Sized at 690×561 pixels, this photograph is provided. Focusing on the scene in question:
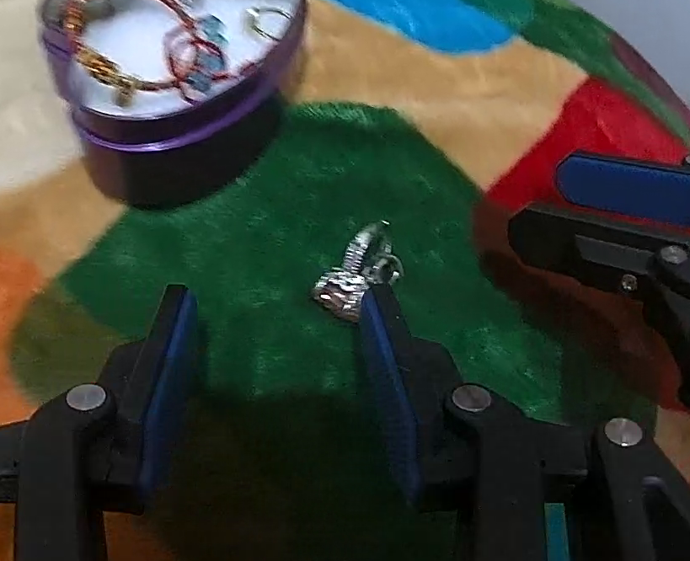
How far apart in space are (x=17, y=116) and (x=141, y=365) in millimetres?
126

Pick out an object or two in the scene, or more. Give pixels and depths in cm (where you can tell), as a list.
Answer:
- purple heart-shaped tin (175, 49): 15.6 cm
- blanket (280, 369): 13.8 cm
- small silver trinket (354, 272): 15.1 cm
- ring (272, 24)

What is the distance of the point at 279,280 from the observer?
15.0cm

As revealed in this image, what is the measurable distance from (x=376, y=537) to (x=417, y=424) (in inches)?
2.21

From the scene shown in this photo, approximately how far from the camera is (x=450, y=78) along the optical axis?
0.20 meters

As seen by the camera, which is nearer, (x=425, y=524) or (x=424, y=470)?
(x=424, y=470)

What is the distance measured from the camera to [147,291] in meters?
0.14

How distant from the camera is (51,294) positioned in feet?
0.43

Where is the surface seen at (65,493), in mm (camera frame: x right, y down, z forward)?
(-36, 31, 59)

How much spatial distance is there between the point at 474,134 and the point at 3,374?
171 mm

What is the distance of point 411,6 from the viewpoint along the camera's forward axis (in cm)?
21.9

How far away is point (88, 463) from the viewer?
70mm

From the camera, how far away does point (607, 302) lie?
168mm

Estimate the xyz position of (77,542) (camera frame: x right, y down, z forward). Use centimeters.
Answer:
(-3.1, 3.5, 5.3)

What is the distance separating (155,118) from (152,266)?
44mm

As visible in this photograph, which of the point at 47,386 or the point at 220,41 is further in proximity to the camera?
the point at 220,41

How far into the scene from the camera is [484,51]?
211mm

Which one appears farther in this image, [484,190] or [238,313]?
[484,190]
